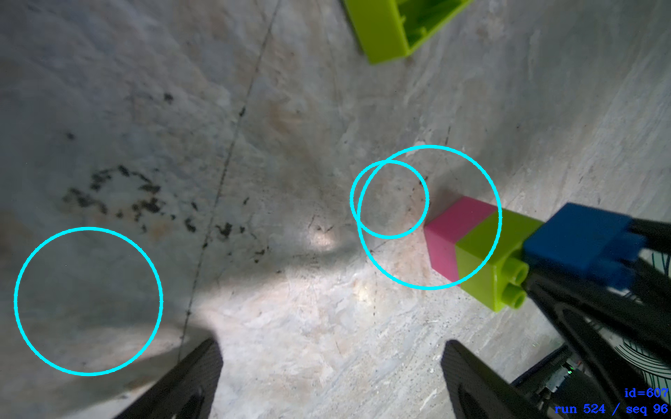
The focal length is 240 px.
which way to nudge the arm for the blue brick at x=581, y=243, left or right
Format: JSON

{"answer": "right"}

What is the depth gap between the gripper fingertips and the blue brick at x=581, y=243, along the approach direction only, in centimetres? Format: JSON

{"answer_cm": 1.8}

